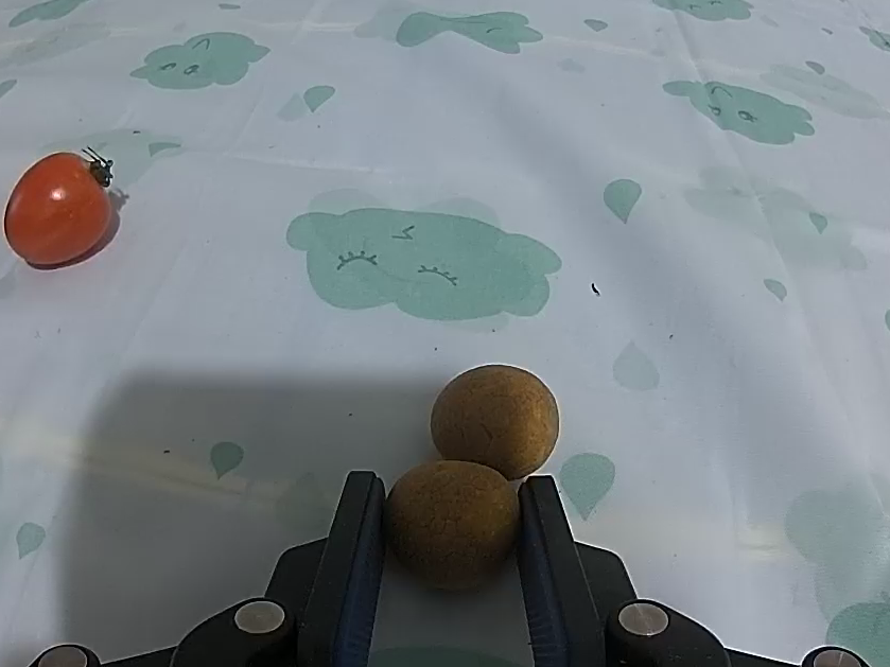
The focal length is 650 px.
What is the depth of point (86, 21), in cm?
29.3
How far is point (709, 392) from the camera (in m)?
0.15
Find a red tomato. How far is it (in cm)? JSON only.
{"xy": [57, 216], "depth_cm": 15.8}
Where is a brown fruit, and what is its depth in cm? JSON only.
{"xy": [493, 418], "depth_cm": 12.3}
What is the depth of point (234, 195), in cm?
19.1
